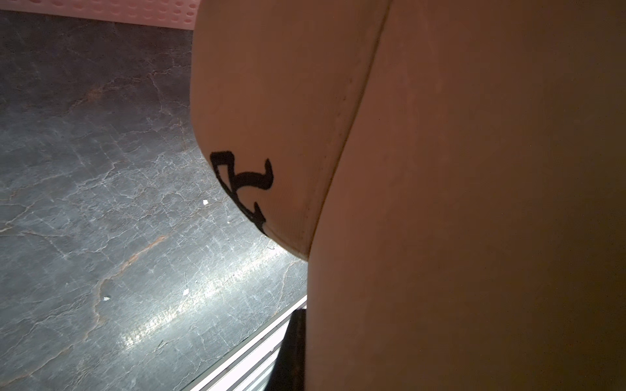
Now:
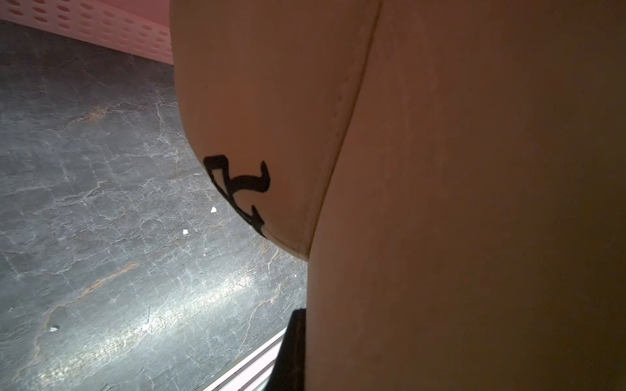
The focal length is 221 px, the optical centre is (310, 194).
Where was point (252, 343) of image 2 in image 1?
[289, 300]
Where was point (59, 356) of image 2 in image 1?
[117, 320]
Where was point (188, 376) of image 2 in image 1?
[233, 331]
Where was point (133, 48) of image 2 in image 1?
[110, 13]
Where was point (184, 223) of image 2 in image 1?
[202, 193]
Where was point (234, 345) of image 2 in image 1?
[272, 302]
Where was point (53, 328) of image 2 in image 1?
[105, 298]
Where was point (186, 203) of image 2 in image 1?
[200, 174]
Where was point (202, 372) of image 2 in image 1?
[245, 327]
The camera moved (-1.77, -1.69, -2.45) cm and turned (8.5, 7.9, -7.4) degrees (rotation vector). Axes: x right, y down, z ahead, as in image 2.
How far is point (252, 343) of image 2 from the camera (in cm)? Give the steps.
Same point in image 1: (289, 300)
Lens distortion: small, but non-square pixels can throw off triangulation
Depth ≈ 38.3 cm
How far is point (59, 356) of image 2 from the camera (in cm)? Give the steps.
Same point in image 1: (117, 320)
Lens distortion: small, but non-square pixels can throw off triangulation
Depth ≈ 22.4 cm
